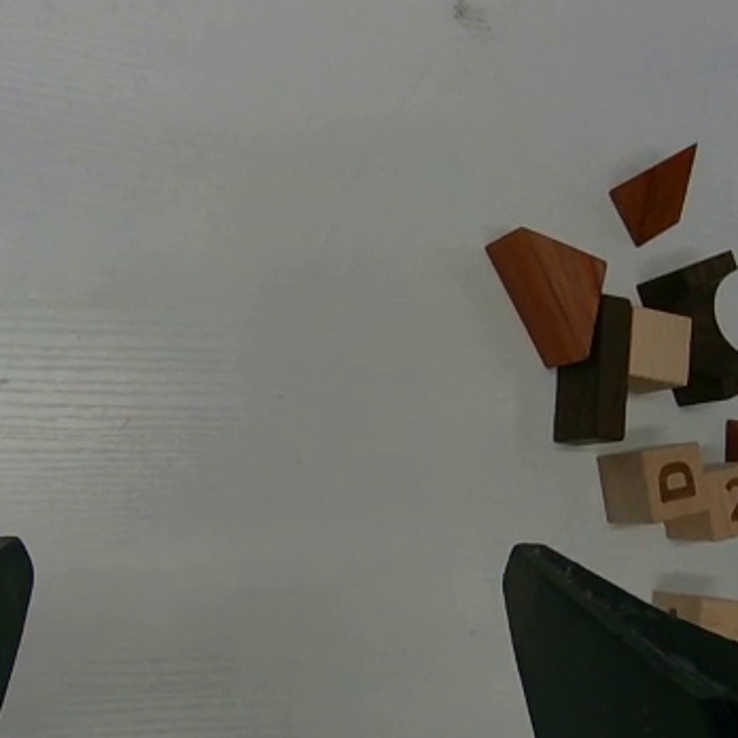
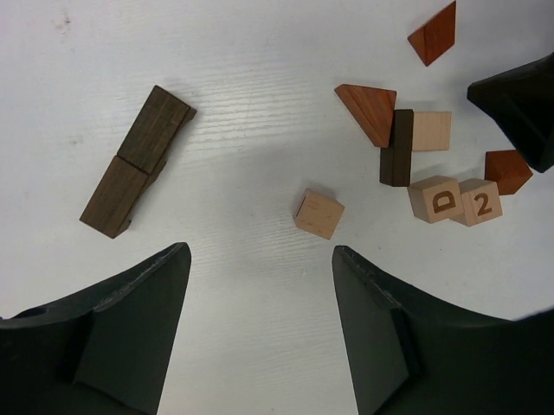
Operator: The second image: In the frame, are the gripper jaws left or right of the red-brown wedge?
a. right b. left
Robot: b.
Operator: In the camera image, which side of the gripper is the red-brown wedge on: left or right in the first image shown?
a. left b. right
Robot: b.
